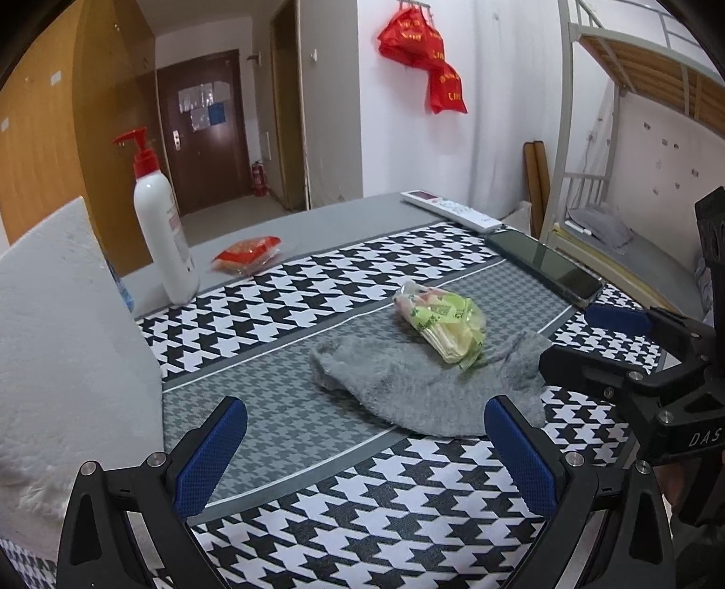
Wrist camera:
<question>In three-dimensional space, how far apart are pixel x=345, y=104 and pixel x=338, y=126?</question>
<answer>About 5.8 in.</answer>
<question>Which object, pixel x=463, y=257 or pixel x=338, y=126, has more distance to the camera?</question>
<answer>Pixel x=338, y=126.</answer>
<question>Depth check: which is nearer the camera, pixel x=326, y=462 or pixel x=182, y=143?</question>
<answer>Pixel x=326, y=462.</answer>
<question>how far away is pixel x=128, y=265 from the camera in this shot</question>
<answer>About 45.5 in.</answer>
